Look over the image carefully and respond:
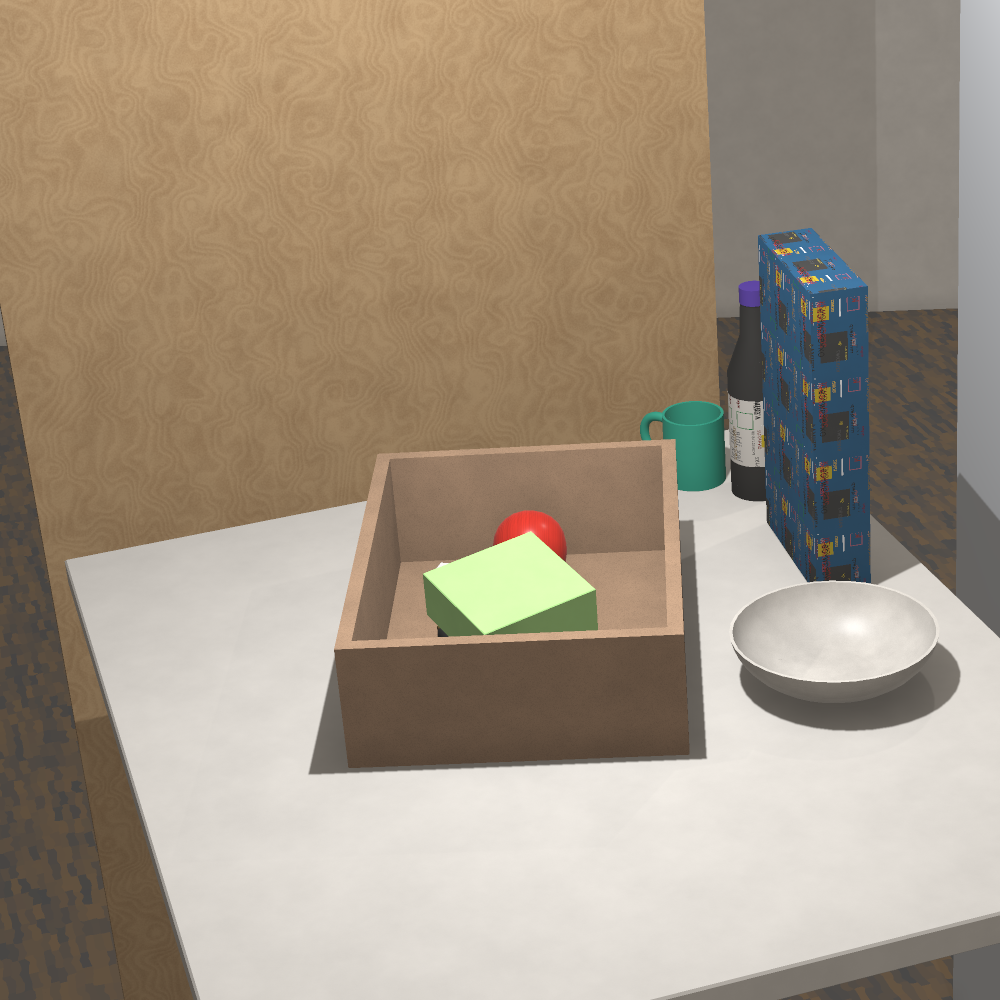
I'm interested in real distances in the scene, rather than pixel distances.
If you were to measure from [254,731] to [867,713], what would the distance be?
1.812 feet

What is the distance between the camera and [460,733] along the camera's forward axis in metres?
2.084

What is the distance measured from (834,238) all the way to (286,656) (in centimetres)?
322.6

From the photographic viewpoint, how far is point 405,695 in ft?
6.790

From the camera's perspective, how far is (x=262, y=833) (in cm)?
202.2

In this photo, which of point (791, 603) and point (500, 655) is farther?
point (791, 603)

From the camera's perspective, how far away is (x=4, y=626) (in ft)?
14.163

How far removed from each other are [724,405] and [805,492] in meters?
2.664

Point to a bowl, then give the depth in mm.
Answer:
(834, 640), 2228 mm

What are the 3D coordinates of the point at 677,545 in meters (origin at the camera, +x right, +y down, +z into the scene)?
(0.162, 0.041, 2.179)

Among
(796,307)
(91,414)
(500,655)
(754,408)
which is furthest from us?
(91,414)

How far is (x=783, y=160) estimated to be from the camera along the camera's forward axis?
205.68 inches

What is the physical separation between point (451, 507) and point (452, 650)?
391 mm

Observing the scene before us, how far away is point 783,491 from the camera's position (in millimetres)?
2387

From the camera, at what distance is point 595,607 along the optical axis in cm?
213.1

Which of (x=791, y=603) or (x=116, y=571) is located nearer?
(x=791, y=603)

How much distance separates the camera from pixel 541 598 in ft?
6.936

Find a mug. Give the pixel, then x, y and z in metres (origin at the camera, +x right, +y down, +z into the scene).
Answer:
[693, 442], at (0.205, -0.061, 2.528)

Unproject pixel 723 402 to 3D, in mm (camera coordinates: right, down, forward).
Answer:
(465, -203, 4971)
